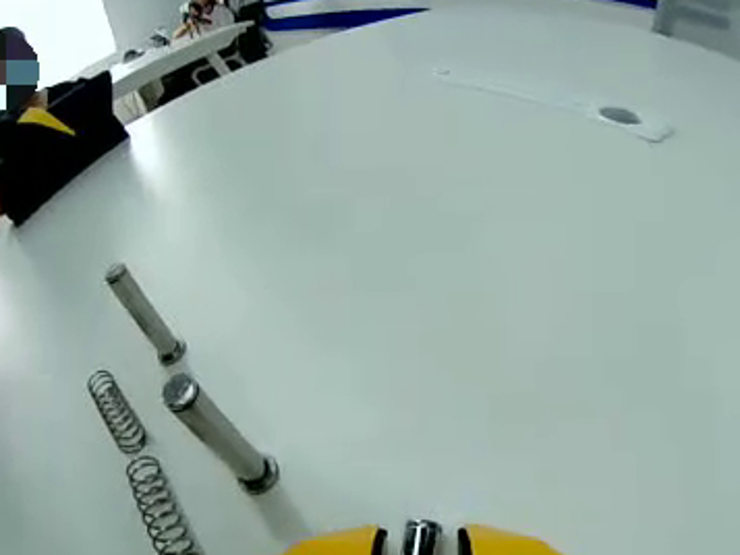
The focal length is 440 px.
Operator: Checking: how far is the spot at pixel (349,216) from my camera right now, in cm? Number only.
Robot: 26.7
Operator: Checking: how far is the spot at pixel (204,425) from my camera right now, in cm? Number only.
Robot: 11.8
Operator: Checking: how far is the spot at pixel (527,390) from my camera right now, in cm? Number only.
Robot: 15.4
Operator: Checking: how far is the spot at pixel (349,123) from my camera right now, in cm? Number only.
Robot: 38.9
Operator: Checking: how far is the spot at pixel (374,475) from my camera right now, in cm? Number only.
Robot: 14.2
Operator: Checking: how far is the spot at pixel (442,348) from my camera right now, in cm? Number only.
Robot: 17.8
